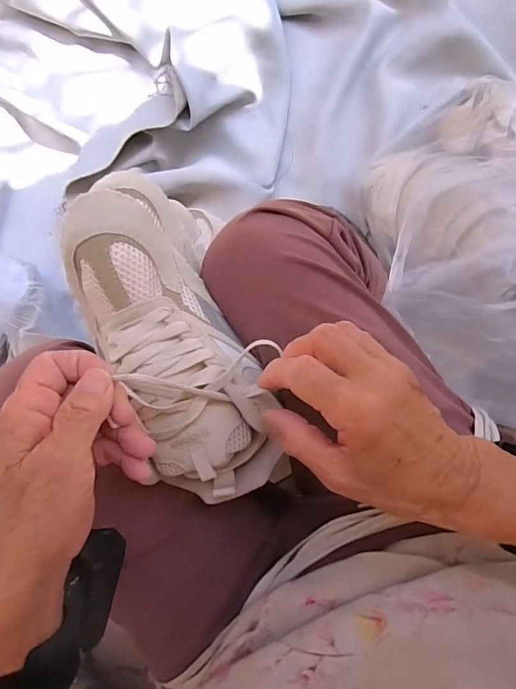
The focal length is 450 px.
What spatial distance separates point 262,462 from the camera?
13.38 inches

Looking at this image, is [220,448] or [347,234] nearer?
[220,448]

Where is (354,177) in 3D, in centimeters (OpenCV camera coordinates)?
(15.5, -27.0, 73.5)

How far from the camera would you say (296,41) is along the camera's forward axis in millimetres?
763

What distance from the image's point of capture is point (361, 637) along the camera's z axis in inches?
11.25

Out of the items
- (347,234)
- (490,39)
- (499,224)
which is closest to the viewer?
(347,234)

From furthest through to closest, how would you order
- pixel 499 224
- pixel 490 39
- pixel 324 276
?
pixel 490 39 → pixel 499 224 → pixel 324 276

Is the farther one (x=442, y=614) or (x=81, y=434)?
(x=442, y=614)

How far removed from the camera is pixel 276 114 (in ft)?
2.551

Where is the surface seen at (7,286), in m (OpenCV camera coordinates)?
(-0.392, -0.092, 0.714)

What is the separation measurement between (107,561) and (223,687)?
0.118m

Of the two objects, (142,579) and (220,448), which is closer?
(220,448)

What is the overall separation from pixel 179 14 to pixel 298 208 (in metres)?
0.634

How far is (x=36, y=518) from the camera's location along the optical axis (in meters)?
0.204

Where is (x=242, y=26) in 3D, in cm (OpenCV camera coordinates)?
(-2.4, -48.4, 69.2)

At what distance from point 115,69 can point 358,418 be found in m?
0.881

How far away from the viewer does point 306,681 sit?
11.25 inches

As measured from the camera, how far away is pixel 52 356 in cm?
25.3

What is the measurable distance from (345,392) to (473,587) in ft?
0.565

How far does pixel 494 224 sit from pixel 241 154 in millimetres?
426

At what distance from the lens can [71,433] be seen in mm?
222

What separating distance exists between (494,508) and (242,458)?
171 millimetres

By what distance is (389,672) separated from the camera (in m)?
0.260
